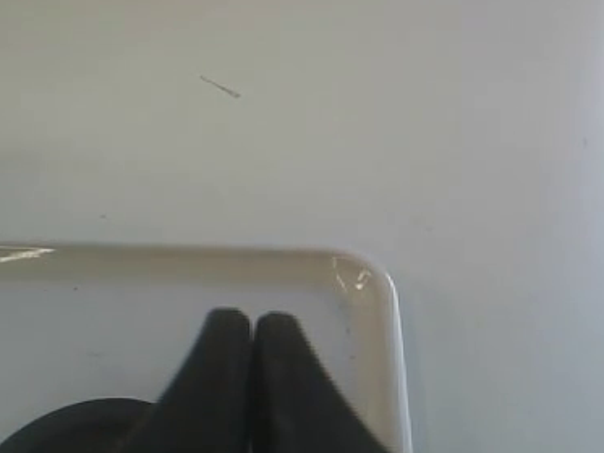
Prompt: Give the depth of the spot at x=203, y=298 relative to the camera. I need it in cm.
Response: 34.3 cm

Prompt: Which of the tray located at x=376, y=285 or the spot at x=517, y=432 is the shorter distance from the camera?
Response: The spot at x=517, y=432

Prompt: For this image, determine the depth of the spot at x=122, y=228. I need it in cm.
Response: 38.0 cm

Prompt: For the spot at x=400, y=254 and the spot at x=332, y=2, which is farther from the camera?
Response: The spot at x=332, y=2

